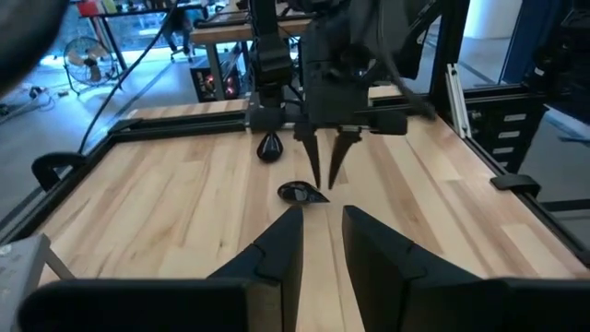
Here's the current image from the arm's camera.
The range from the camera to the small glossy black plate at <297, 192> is 46 centimetres.
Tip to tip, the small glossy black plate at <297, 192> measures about 7 centimetres.
